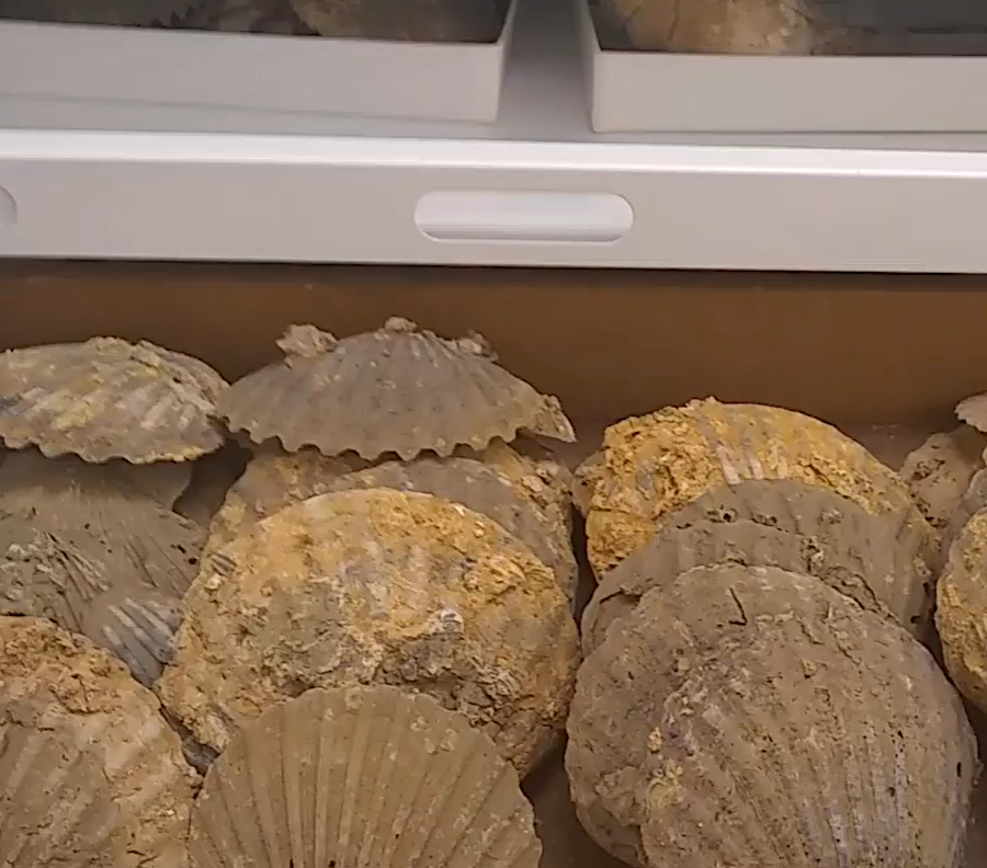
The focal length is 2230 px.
[INFO] real distance the tan shell at (375,617) to the surface at (559,230): 0.176 meters
[INFO] camera depth of the tan shell at (375,617): 0.705 meters
[INFO] the surface at (118,294) depth from viewpoint: 0.835 meters
[INFO] the surface at (90,271) camera distance: 0.829 meters
[INFO] true distance the surface at (118,294) to the surface at (884,190): 0.284 meters
[INFO] camera range to the surface at (559,230): 0.805 meters
[INFO] the surface at (884,190) depth from viewpoint: 0.789 meters
